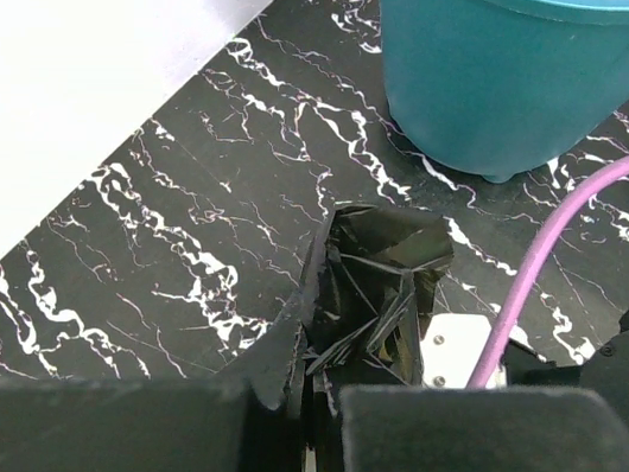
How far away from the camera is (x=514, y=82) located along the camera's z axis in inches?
10.88

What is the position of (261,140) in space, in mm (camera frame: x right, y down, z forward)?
(-58, -105, 510)

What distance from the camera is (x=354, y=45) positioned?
0.528 meters

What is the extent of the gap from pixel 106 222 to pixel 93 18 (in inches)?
8.12

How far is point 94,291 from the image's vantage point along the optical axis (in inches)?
19.16

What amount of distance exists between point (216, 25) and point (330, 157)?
200 millimetres

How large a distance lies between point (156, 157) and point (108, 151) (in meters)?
0.057

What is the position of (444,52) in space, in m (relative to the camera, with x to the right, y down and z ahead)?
(0.080, -0.113, 0.284)

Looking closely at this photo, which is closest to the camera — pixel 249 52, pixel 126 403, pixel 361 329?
pixel 126 403

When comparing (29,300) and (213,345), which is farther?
(29,300)

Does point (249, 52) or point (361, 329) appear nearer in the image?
point (361, 329)

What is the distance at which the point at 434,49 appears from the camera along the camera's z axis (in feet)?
0.948

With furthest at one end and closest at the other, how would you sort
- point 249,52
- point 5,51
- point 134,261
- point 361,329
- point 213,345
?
point 249,52
point 134,261
point 213,345
point 5,51
point 361,329

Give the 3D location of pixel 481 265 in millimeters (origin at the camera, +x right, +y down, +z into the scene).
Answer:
(162, 28, 447)

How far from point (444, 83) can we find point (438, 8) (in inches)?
2.67

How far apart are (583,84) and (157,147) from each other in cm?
42.1

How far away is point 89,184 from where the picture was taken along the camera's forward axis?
52.1 centimetres

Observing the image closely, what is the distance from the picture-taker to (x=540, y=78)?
0.871ft

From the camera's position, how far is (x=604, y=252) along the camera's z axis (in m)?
0.437

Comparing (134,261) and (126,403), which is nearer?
(126,403)

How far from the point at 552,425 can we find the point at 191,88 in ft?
1.843

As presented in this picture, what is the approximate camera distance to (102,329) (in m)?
0.475

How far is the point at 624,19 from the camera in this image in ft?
0.667
